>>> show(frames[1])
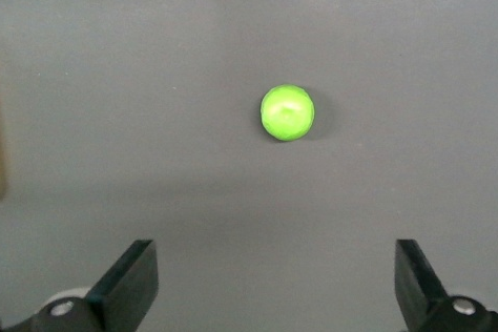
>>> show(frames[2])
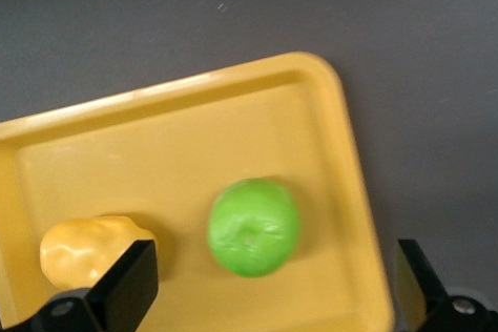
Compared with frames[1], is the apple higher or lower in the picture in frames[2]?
Lower.

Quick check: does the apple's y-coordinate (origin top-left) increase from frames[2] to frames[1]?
No.

